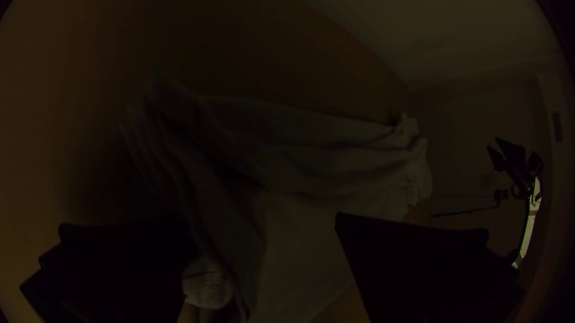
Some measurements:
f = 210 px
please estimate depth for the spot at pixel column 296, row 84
I'd estimate 186 millimeters.
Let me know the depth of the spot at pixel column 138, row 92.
Its depth is about 94 millimeters.
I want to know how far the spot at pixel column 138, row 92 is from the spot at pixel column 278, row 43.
They're about 142 millimeters apart.
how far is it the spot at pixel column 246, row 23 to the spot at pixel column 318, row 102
About 108 millimeters, straight-line.
